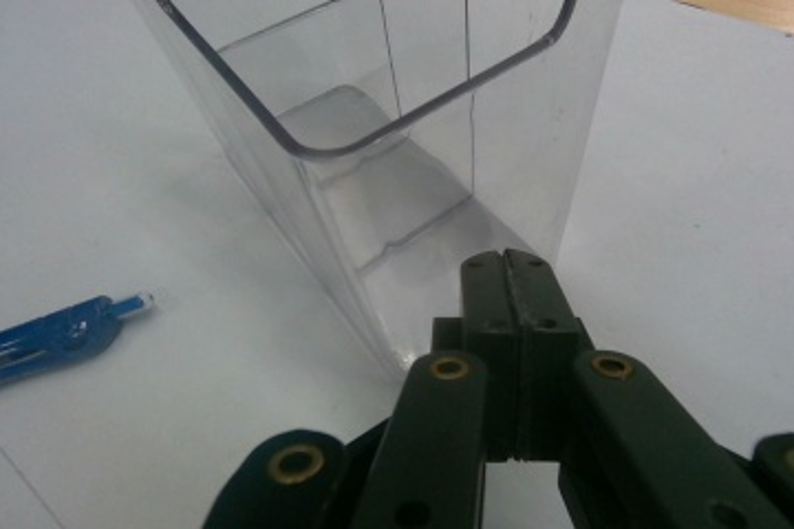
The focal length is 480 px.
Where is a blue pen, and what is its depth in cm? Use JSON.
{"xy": [73, 333], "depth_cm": 13.7}
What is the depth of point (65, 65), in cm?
22.5
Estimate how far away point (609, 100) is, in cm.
19.2
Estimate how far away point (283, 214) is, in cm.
13.8
